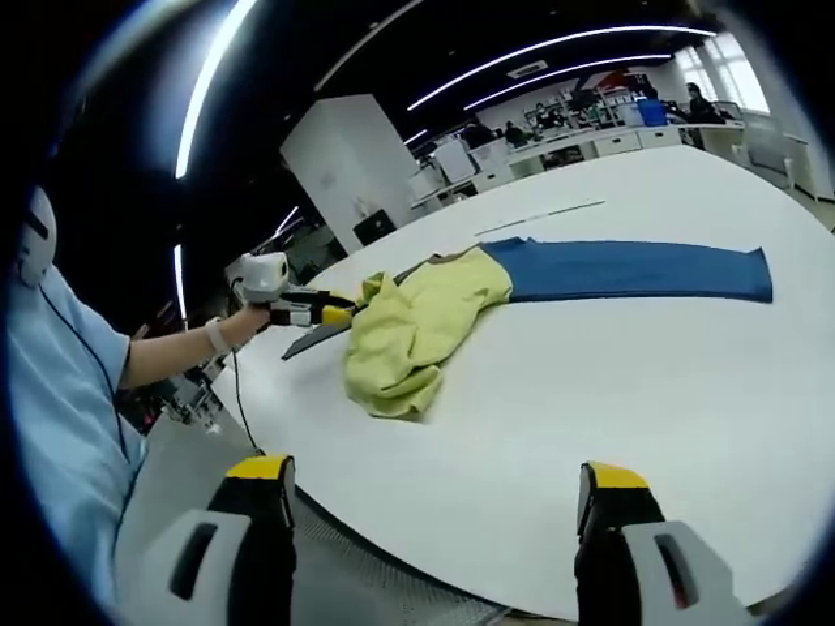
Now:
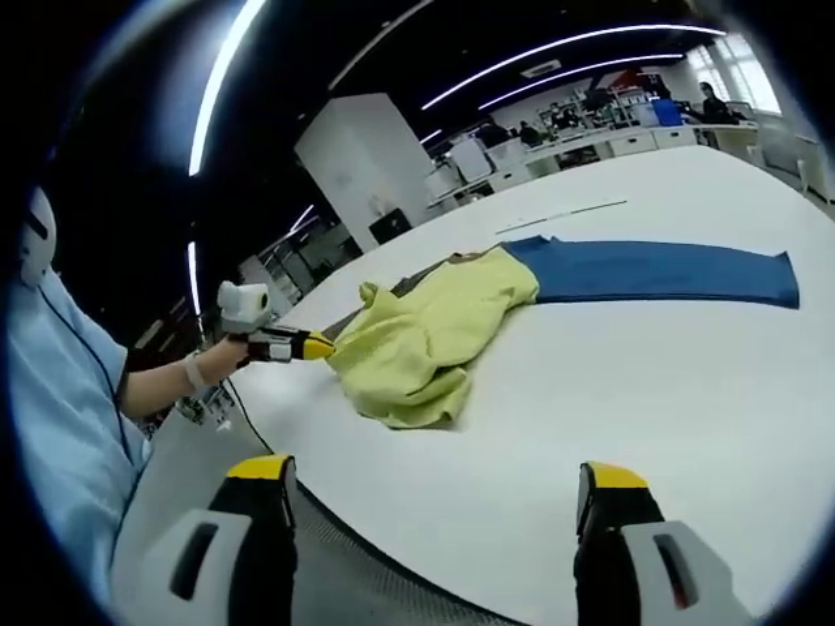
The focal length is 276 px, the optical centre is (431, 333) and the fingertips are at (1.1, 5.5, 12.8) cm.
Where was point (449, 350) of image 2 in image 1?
[426, 348]
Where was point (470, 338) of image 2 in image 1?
[445, 337]
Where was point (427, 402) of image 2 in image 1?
[400, 395]
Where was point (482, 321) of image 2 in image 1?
[457, 320]
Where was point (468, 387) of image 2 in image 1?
[439, 383]
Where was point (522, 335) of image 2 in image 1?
[495, 333]
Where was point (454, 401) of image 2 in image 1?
[424, 396]
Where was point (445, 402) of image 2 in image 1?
[415, 396]
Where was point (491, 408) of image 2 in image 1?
[464, 403]
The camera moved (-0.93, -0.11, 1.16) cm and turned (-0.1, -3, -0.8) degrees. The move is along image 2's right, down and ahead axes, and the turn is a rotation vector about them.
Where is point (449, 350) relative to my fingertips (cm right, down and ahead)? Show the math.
Same point in image 1: (426, 348)
Lens distortion: small
Corrected for the turn = (426, 348) rotated by (0.1, 3, 0.8) degrees = (440, 348)
Parallax in x = 440 - 449 = -9 px, too small to triangulate
Depth ≈ 27.1 cm
Right of the camera = (x - centre x) * depth / focal length = (449 - 431) * 27.1 / 276 = 1.8 cm
Down from the camera = (y - centre y) * depth / focal length = (350 - 333) * 27.1 / 276 = 1.7 cm
From the fingertips = (right, down, depth) - fingertips = (1.8, 1.7, 27.1) - (1.1, 5.5, 12.8) = (0.7, -3.8, 14.3) cm
Is that point where the fingertips would close? no
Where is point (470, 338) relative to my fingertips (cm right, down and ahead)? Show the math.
Same point in image 1: (445, 337)
Lens distortion: small
Corrected for the turn = (445, 337) rotated by (0.1, 3, 0.8) degrees = (459, 337)
Parallax in x = 459 - 470 = -11 px
Pixels from centre = 459 - 431 = 28 px
Depth = (focal length * move right - pixels from centre * move ahead) / parallax = (276 * (-0.93) - 28 * 1.16) / (-11) = (-256.68 - 32.48) / (-11) = -289.16 / (-11) = 26.3 cm
Right of the camera = (x - centre x) * depth / focal length = (470 - 431) * 26.3 / 276 = 3.7 cm
Down from the camera = (y - centre y) * depth / focal length = (338 - 333) * 26.3 / 276 = 0.5 cm
From the fingertips = (right, down, depth) - fingertips = (3.7, 0.5, 26.3) - (1.1, 5.5, 12.8) = (2.6, -5.0, 13.5) cm
Is that point where the fingertips would close? no
